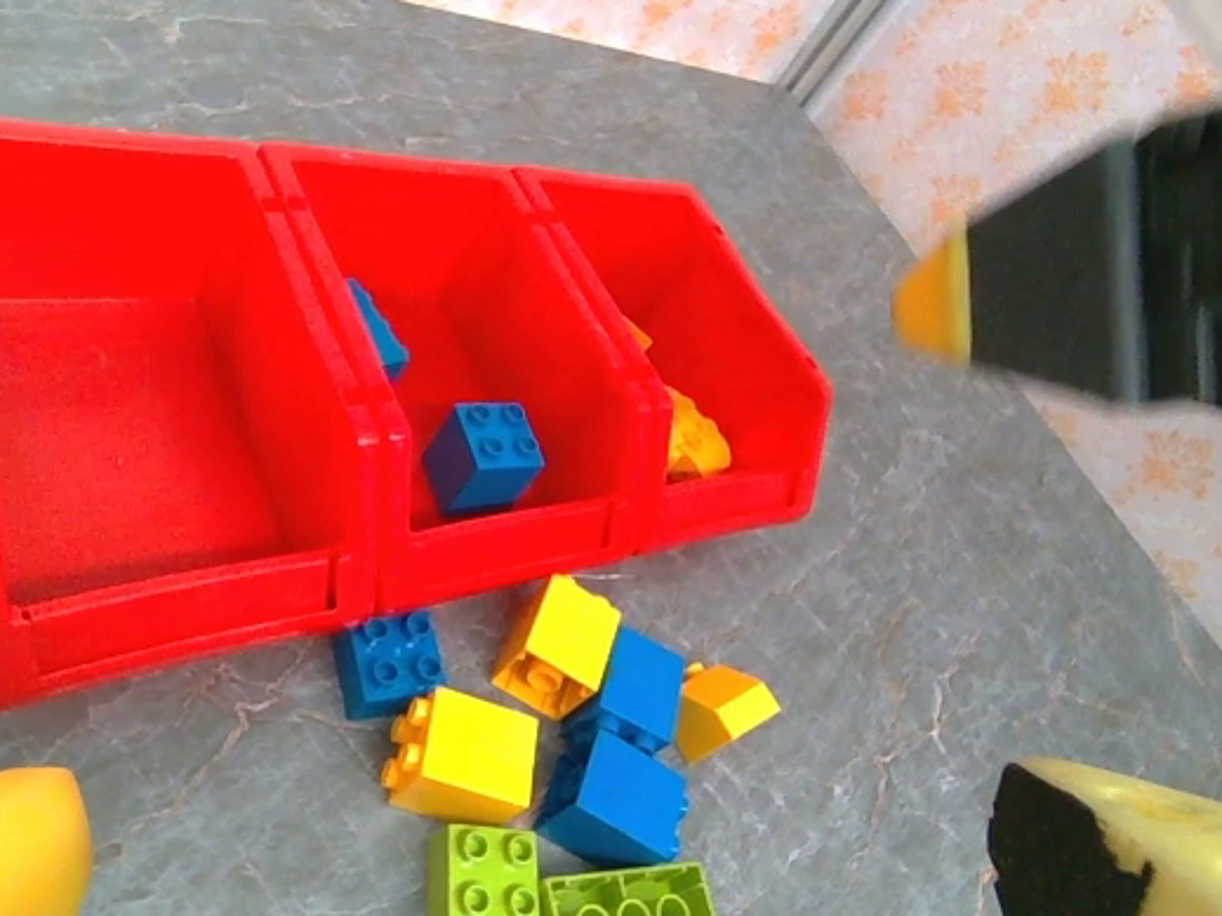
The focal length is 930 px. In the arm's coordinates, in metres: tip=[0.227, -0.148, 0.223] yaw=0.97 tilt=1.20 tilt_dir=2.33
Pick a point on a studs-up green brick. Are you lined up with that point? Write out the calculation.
Studs-up green brick: pixel (481, 867)
Going straight down, the gripper lands: below the image
Gap right in the image: about 0.085 m
Gap up in the image: about 0.056 m
Image right, in the arm's axes = (cos(yaw), sin(yaw)) = (cos(0.97), sin(0.97)) = (0.565, 0.825)
Image up, in the arm's axes = (-sin(yaw), cos(yaw)) = (-0.825, 0.565)
Move = gap right * image right + gap up * image up = 0.085 * (0.565, 0.825) + 0.056 * (-0.825, 0.565) = (0.002, 0.102) m
Goal = tip + move = (0.227, -0.148) + (0.002, 0.102) = (0.229, -0.046) m
Length of the move = sqrt(0.002^2 + 0.102^2) = 0.102 m
Lined up (within 0.02 m)? 0.102 >= 0.02, so no
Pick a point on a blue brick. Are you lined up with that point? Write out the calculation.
Blue brick: pixel (481, 460)
Going straight down, the gripper lands: below the image
Gap right in the image: about 0.068 m
Gap up in the image: about 0.201 m
Image right, in the arm's axes = (cos(yaw), sin(yaw)) = (cos(0.97), sin(0.97)) = (0.565, 0.825)
Image up, in the arm's axes = (-sin(yaw), cos(yaw)) = (-0.825, 0.565)
Move = gap right * image right + gap up * image up = 0.068 * (0.565, 0.825) + 0.201 * (-0.825, 0.565) = (-0.127, 0.170) m
Goal = tip + move = (0.227, -0.148) + (-0.127, 0.170) = (0.100, 0.022) m
Length of the move = sqrt((-0.127)^2 + 0.170^2) = 0.212 m
Lined up (within 0.02 m)? 0.212 >= 0.02, so no
